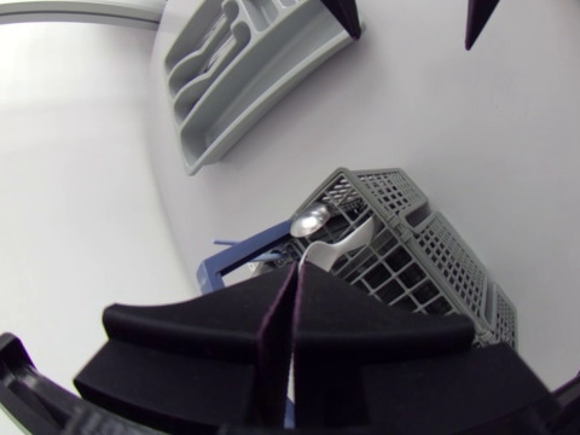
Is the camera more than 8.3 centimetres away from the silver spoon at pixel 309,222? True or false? True.
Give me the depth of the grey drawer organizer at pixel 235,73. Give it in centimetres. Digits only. 34.8
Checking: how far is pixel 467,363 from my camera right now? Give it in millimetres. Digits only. 35
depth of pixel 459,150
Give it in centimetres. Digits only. 22.1
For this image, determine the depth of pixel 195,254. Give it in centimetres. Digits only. 60.0
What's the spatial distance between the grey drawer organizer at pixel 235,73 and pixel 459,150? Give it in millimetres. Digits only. 310
